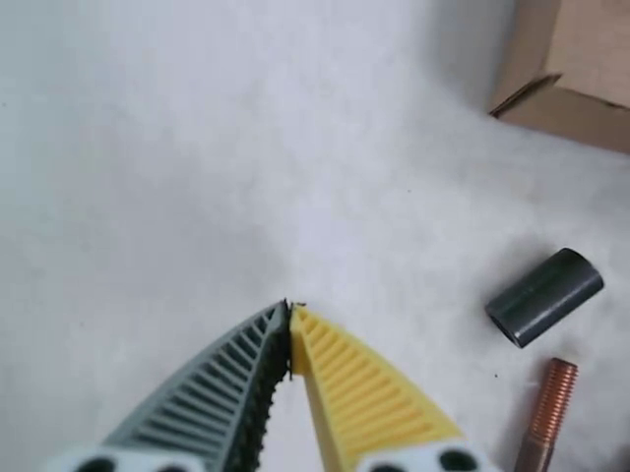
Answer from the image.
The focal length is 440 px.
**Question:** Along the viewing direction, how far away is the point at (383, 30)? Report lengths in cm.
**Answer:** 16.0 cm.

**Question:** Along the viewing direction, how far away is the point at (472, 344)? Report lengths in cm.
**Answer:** 16.0 cm.

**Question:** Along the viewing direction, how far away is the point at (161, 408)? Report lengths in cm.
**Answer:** 8.7 cm.

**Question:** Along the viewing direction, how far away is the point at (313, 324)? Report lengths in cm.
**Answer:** 12.0 cm.

